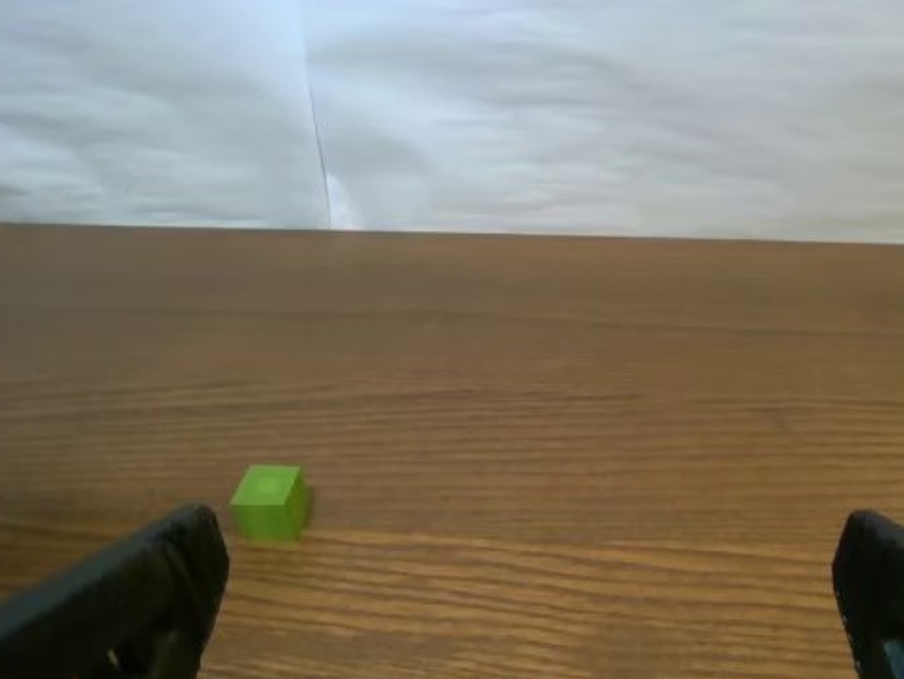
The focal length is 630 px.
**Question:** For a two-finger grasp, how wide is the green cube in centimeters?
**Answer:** about 3.4 cm

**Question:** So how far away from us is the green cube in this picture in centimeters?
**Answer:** about 29.8 cm

